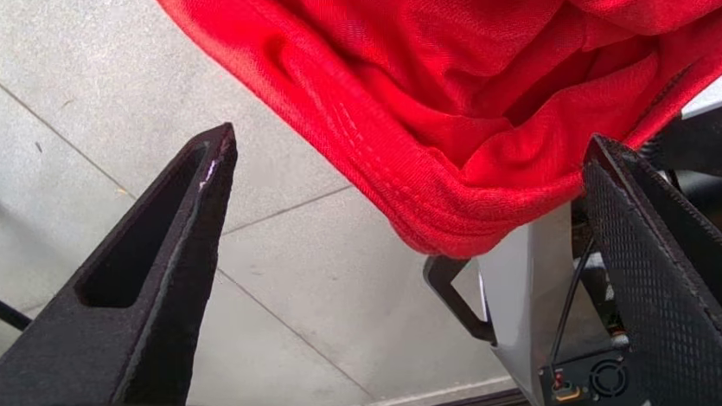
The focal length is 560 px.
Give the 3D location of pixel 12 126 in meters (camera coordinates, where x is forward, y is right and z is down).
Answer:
(0.725, -0.454, -0.099)

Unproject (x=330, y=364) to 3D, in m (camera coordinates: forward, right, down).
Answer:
(1.164, -0.064, 0.324)

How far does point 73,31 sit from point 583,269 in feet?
1.894

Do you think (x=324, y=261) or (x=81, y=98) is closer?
(x=81, y=98)

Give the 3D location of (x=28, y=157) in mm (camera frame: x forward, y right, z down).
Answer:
(765, -457, -63)

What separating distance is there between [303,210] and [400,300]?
271 millimetres

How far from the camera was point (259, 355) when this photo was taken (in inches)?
45.13

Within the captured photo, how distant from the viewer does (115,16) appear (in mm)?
597

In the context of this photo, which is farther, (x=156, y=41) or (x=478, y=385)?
(x=478, y=385)

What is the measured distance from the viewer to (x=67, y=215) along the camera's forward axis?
0.854 m

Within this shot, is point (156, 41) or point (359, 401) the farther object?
point (359, 401)

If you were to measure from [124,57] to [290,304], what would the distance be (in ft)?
1.698

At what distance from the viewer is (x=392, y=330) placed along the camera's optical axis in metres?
1.051

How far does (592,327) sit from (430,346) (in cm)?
58.3

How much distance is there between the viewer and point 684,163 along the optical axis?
1.272 feet

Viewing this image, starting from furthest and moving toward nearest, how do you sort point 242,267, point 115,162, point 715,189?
point 242,267, point 115,162, point 715,189

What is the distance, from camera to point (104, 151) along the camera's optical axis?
75.2cm

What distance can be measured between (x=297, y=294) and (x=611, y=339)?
1.814 feet

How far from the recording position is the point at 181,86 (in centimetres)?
66.6

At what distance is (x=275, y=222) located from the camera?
835 millimetres

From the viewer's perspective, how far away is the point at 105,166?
774 mm

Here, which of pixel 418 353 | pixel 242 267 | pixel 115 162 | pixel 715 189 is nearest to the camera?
pixel 715 189

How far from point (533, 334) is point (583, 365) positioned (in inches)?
2.46
